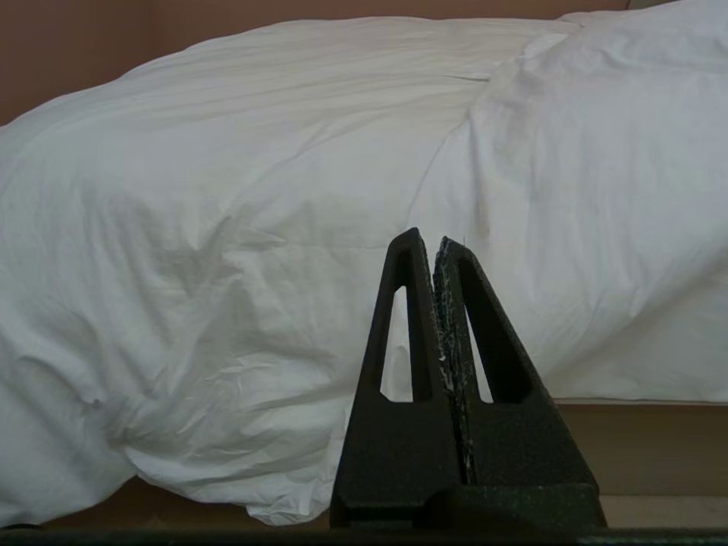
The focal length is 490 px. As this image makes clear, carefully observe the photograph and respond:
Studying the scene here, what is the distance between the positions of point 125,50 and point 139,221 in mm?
2087

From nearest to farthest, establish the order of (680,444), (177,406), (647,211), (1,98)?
(647,211)
(177,406)
(680,444)
(1,98)

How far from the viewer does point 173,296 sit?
1.765 feet

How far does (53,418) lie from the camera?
550 mm

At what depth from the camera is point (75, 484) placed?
57.8 centimetres

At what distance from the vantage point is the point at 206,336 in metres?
0.542

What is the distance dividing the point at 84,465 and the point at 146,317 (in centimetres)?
20.0

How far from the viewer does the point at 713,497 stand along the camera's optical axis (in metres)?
0.707

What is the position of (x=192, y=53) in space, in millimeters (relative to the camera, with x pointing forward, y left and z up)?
(1039, 355, 456)

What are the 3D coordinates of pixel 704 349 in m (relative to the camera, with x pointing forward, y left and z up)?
(0.535, -0.394, -0.088)

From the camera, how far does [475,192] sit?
499 millimetres

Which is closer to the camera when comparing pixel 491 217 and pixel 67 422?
pixel 491 217

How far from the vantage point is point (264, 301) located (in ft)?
1.716

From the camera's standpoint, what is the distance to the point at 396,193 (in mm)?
512

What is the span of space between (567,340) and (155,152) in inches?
19.06

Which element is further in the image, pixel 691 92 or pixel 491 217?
pixel 691 92

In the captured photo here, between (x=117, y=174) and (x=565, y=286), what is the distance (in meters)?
0.479
